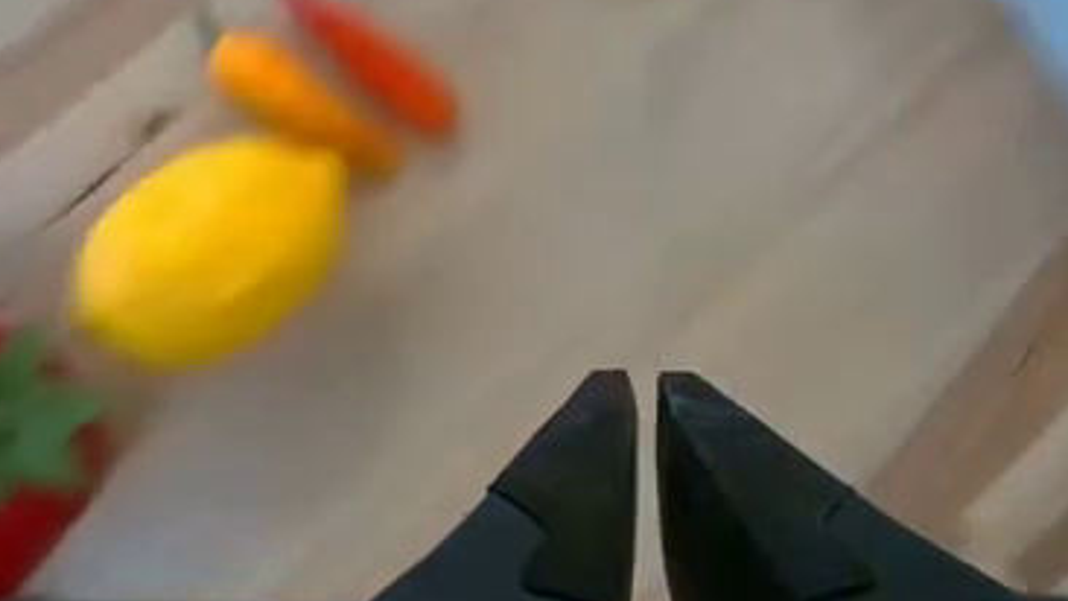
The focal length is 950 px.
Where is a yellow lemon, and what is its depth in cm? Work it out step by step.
Position in the image: (214, 246)
Endpoints: (100, 339), (330, 155)
Apparent size = sqrt((330 - 100)**2 + (339 - 155)**2) = 295 px
Actual size ~ 7.0 cm
Depth = focal length * actual size / apparent size = 950 * 7.0 / 295 = 22.5 cm
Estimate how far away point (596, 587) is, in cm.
6.1
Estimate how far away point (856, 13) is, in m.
0.289
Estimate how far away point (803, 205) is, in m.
0.289
